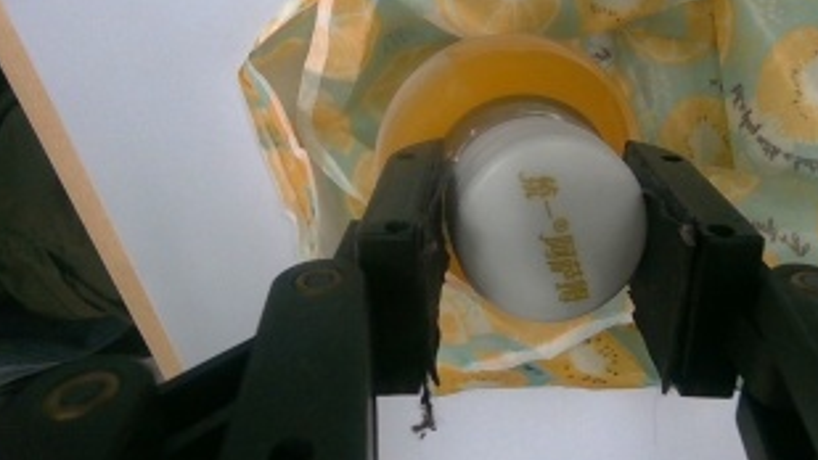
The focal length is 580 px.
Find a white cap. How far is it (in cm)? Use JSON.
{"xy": [549, 218], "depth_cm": 8.9}
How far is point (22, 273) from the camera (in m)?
0.349
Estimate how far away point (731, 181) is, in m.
0.223
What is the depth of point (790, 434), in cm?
6.8
